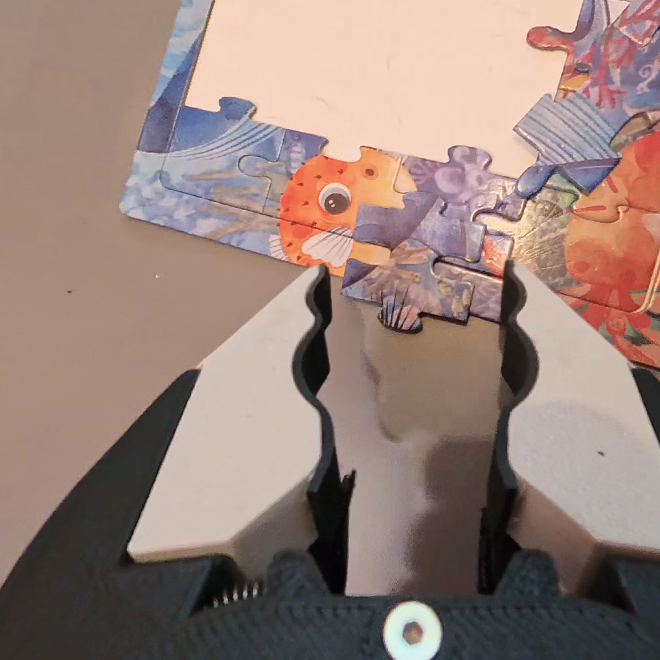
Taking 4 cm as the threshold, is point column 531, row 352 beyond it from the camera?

yep

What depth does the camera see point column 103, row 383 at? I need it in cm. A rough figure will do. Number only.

20

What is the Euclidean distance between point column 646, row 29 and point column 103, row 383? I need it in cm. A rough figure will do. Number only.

24

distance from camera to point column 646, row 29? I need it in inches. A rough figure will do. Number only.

5

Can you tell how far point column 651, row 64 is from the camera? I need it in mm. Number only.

134

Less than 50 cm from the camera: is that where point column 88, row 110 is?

yep

